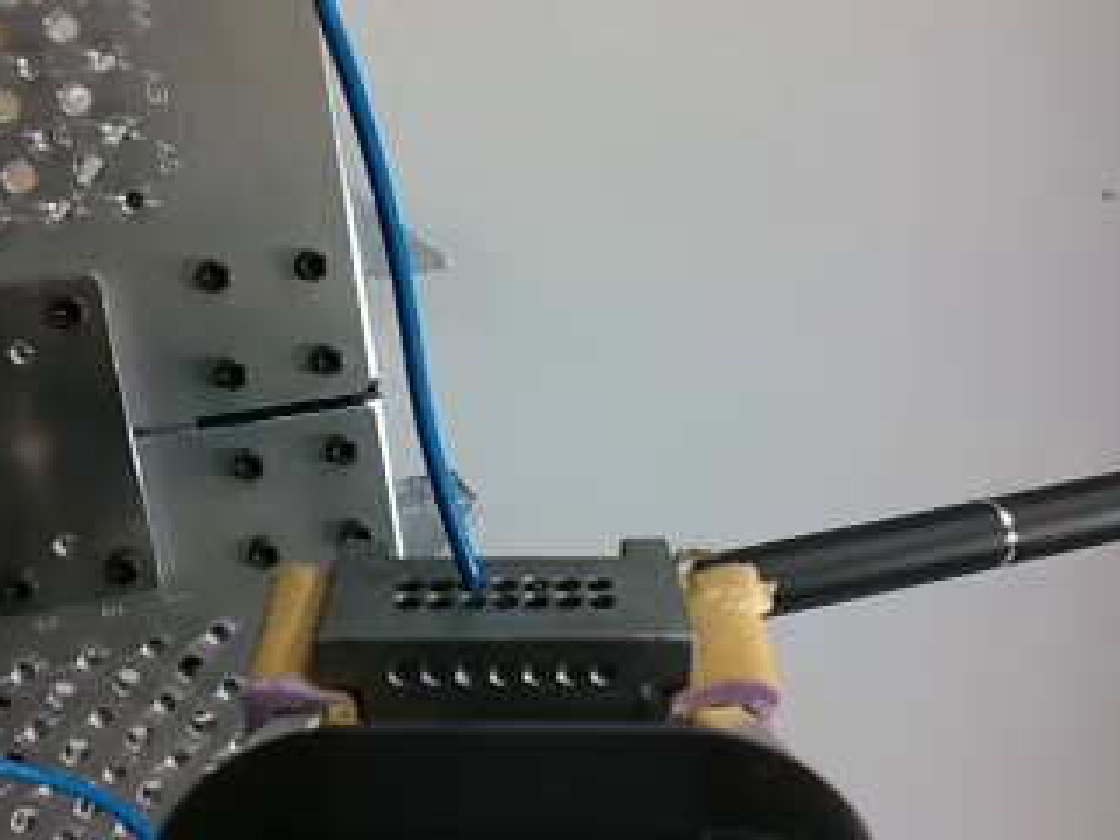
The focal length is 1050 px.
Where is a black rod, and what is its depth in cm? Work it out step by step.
Position in the image: (985, 526)
Opposite edges: (976, 503), (989, 568)
Span in the image = √((989 - 976)² + (568 - 503)²) = 66 px
Actual span ≈ 2.8 cm
Depth = focal length · actual span / span in the image = 1050 · 2.8 / 66 = 44.5 cm
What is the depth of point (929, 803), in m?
0.464
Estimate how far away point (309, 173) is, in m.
0.326
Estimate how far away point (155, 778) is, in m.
0.352
